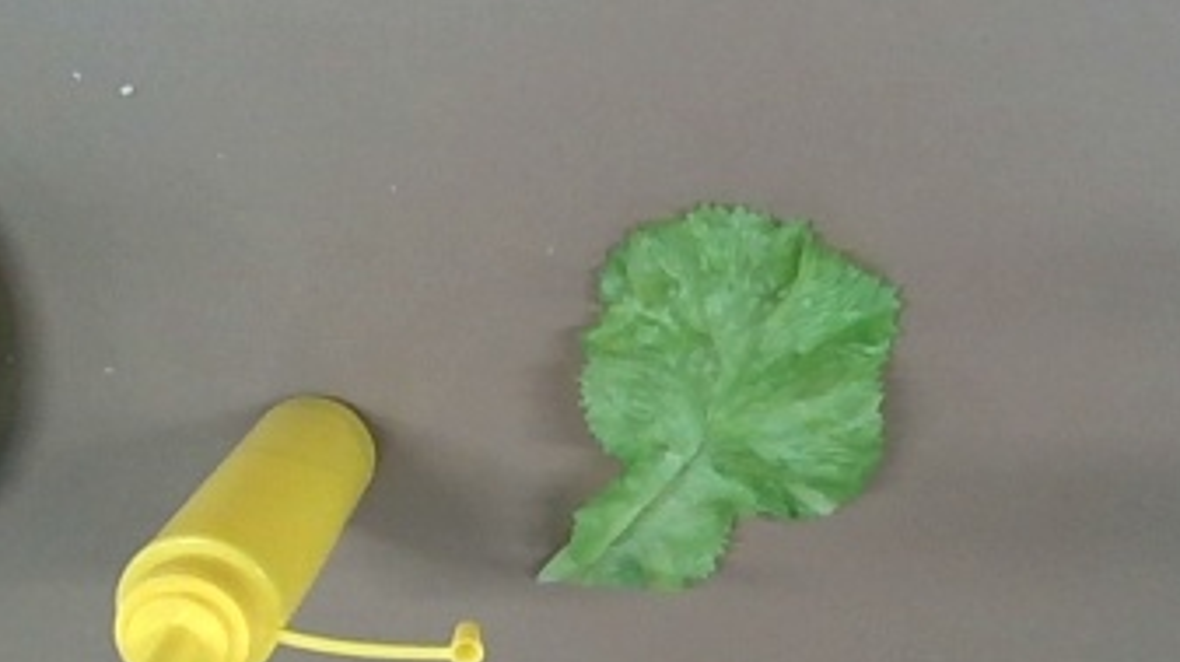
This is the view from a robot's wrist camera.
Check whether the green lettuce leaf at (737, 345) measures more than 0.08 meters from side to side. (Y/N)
Y

